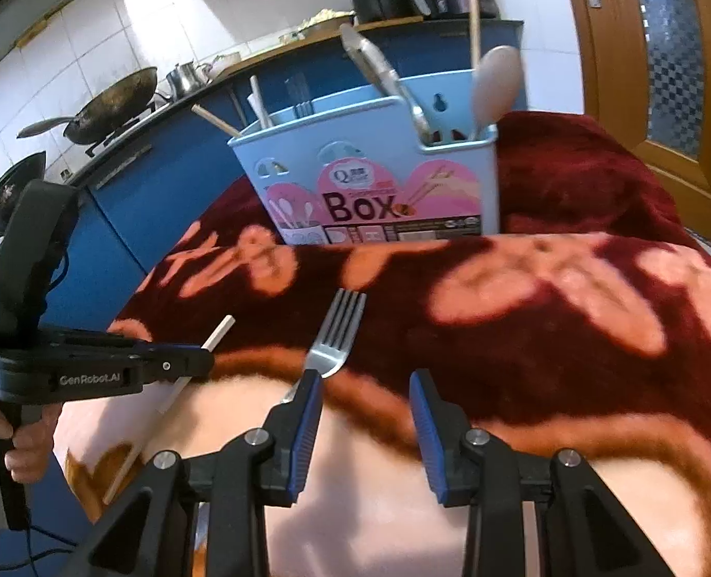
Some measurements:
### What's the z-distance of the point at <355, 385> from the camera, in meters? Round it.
It's roughly 0.15 meters from the lens.

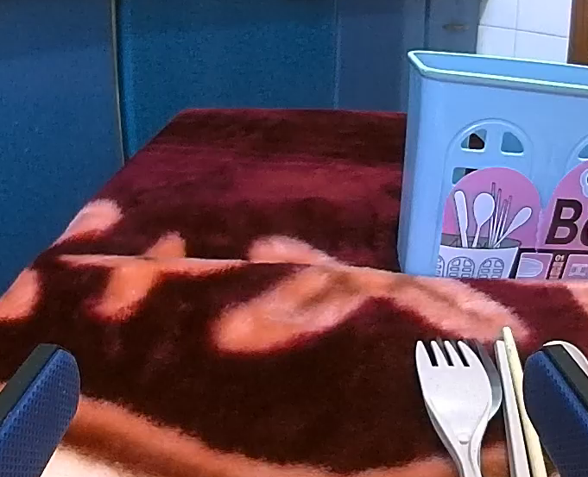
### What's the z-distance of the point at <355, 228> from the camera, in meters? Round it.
It's roughly 0.34 meters from the lens.

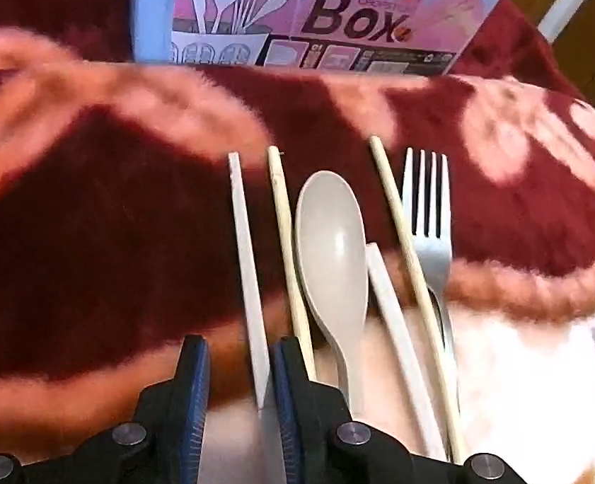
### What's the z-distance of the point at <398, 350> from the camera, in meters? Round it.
It's roughly 0.14 meters from the lens.

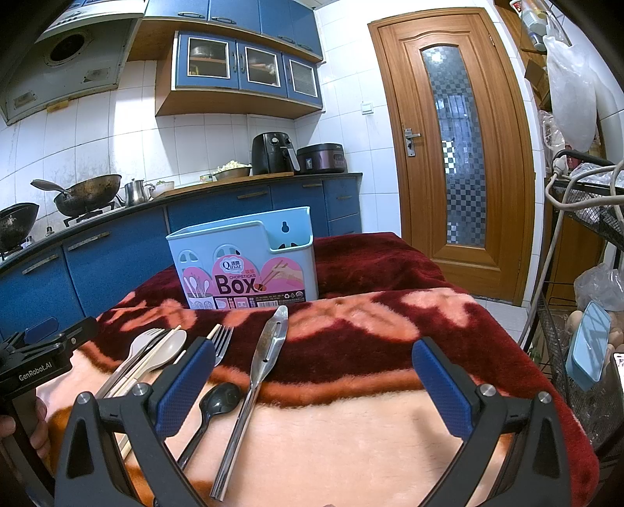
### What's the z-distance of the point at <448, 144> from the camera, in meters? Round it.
It's roughly 1.08 meters from the lens.

